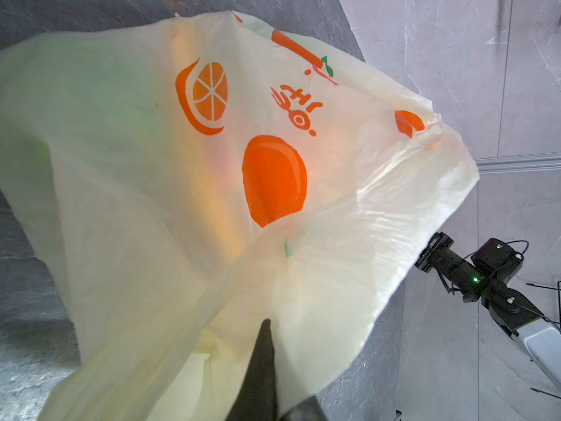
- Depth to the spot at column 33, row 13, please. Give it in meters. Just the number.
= 0.120
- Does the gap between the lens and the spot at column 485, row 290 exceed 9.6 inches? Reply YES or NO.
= YES
